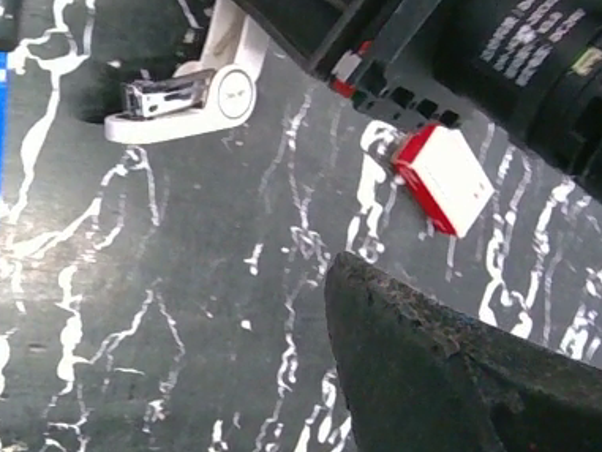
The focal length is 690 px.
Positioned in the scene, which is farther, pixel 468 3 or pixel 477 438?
pixel 468 3

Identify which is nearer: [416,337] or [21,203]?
[416,337]

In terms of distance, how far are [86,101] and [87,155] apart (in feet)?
0.073

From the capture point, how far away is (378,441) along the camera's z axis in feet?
0.403

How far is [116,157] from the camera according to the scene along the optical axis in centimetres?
28.1

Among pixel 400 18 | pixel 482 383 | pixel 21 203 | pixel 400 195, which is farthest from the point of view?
pixel 400 195

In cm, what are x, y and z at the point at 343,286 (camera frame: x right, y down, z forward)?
(0.8, 1.2, 14.2)

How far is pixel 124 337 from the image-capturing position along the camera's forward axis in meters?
0.306

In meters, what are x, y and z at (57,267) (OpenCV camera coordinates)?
(-0.102, 0.018, 0.274)

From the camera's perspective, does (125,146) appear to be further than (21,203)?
Yes

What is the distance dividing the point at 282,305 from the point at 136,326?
87 mm

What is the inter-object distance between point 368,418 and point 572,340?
0.502 meters

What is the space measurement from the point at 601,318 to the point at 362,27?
45.7cm

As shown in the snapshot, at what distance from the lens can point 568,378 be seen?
0.295 feet

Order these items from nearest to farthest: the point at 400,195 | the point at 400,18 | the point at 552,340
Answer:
the point at 400,18 → the point at 400,195 → the point at 552,340

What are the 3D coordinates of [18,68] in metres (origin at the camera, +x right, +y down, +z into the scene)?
(-0.107, -0.060, 0.242)

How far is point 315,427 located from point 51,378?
0.575 feet

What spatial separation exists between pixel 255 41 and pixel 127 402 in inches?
6.85

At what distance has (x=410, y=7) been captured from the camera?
8.38 inches

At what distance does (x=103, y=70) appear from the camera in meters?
0.267

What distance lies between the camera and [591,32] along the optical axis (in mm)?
199

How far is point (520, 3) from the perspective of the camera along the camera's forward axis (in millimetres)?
207

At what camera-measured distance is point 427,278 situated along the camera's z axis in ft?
1.465
